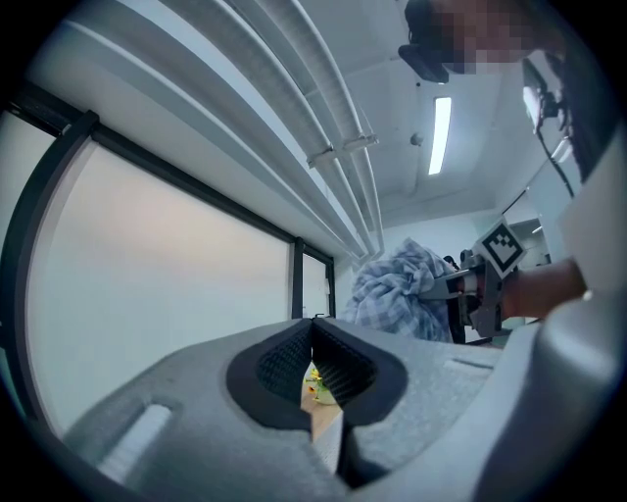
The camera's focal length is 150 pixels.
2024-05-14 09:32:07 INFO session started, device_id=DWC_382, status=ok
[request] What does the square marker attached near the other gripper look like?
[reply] It has a black-and-white blocky pattern, like a printed tracking code.
[request] Looking at this photo, what's the depth of the cloth seen at x=396, y=290? Round it. Tell me briefly.
[reply] Approximately 0.2 metres.
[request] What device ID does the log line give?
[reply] The log line gives the device ID as DWC_382.
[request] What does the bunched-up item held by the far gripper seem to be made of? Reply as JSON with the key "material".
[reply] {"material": "fabric"}
[request] Report the point-to-point distance between the cloth seen at x=396, y=290 and pixel x=254, y=288. Round it. Tell me briefly.
[reply] Just about 1.0 metres.
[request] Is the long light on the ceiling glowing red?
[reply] No, the long ceiling light is glowing white.
